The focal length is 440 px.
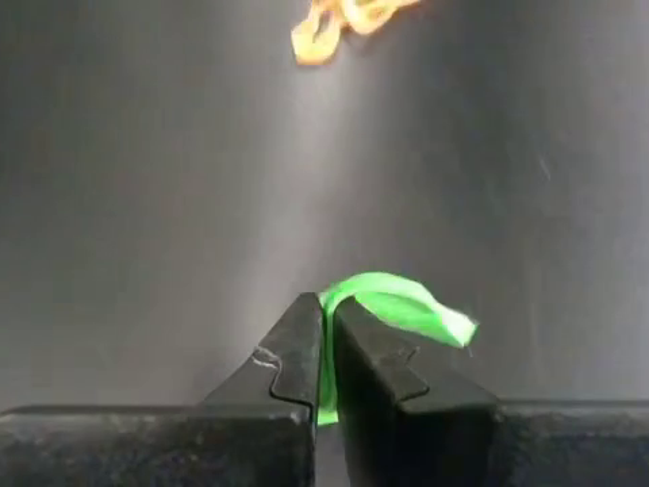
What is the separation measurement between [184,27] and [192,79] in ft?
0.098

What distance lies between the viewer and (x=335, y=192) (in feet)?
0.620

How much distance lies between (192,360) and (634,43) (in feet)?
0.793

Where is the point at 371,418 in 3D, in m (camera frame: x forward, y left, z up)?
(0.070, -0.007, -0.027)

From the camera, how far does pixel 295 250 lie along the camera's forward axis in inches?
7.17

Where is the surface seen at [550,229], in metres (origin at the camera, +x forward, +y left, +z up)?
(0.188, -0.092, 0.006)

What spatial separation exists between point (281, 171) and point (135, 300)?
0.268 feet

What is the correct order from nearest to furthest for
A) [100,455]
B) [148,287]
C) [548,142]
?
[100,455] → [148,287] → [548,142]

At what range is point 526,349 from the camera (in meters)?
0.175

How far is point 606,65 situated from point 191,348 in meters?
0.221

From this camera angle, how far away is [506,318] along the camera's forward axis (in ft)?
0.585

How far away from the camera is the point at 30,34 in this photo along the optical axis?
0.674 ft

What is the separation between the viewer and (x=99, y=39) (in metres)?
0.206

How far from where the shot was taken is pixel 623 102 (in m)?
0.205

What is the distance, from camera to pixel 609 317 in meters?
0.180

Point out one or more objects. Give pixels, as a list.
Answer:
- bright green rubber band (391, 305)

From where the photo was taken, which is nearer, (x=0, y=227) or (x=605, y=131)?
(x=0, y=227)

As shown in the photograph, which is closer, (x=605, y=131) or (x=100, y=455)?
(x=100, y=455)
